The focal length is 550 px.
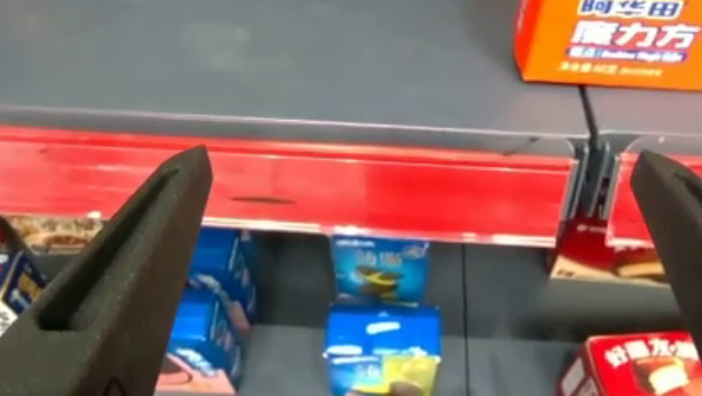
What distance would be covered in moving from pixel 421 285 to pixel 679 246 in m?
0.478

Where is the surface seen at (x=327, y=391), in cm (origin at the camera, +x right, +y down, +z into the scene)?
(-2.2, 19.3, 55.8)

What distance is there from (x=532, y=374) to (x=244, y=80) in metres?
0.460

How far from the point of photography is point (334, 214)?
0.790 feet

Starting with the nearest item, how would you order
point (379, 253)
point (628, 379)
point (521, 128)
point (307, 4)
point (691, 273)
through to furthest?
point (691, 273) < point (521, 128) < point (307, 4) < point (628, 379) < point (379, 253)

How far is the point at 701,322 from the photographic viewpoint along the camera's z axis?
94 mm

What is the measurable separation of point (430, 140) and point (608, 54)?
82 millimetres

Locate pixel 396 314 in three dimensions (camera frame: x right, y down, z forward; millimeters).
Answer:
(40, 100, 478)

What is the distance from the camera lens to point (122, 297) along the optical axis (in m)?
0.083

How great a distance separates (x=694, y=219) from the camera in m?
0.095

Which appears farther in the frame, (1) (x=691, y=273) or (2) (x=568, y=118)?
(2) (x=568, y=118)

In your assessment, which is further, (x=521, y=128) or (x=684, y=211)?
(x=521, y=128)

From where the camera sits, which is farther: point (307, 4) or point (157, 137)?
point (307, 4)

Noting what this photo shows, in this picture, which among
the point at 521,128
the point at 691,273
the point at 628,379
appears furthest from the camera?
the point at 628,379

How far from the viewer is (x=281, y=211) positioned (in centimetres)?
24.3

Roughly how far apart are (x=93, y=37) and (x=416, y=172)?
0.554 ft

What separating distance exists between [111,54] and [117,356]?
21.3 centimetres

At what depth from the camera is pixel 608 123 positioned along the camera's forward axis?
21.8 centimetres

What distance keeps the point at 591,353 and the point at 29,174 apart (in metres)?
0.442

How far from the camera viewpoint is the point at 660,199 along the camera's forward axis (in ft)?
0.353

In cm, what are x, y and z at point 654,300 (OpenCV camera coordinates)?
(33.9, 11.5, 59.6)

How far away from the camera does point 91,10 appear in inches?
11.12

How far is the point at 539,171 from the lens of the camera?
21.9 centimetres
